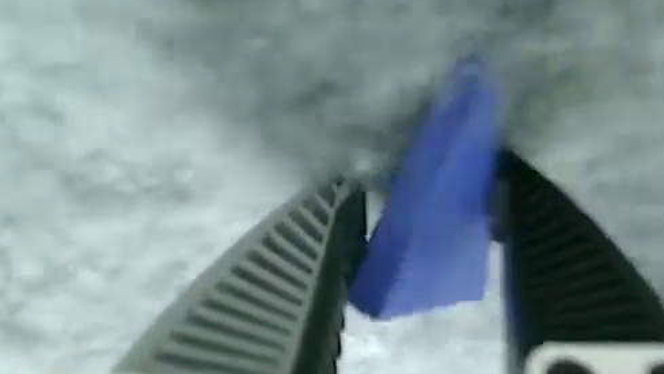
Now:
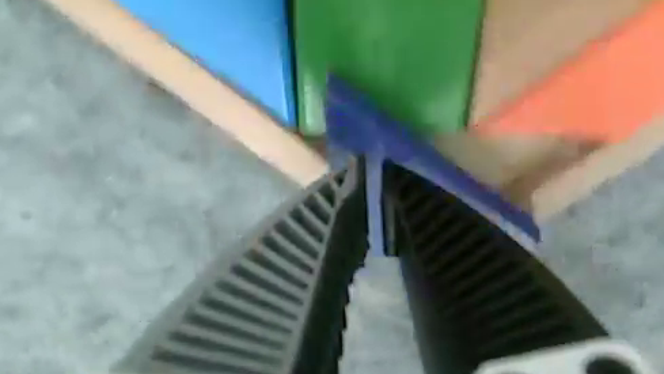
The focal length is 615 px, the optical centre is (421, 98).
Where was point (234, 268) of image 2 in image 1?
on the gripper
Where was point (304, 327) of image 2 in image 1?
on the gripper
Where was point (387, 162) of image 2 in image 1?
moved
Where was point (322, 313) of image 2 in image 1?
on the gripper
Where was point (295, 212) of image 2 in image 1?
on the gripper
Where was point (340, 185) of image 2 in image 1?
on the gripper
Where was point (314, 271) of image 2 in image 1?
on the gripper
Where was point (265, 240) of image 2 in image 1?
on the gripper
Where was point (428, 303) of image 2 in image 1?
on the gripper
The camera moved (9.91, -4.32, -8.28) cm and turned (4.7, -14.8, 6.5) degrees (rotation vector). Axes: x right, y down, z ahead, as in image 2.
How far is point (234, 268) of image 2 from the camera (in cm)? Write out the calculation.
Same point in image 1: it moves with the camera, so can't triangulate
Estimated depth ≈ 9.3 cm
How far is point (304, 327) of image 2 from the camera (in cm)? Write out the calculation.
Same point in image 1: it moves with the camera, so can't triangulate
Estimated depth ≈ 8.4 cm
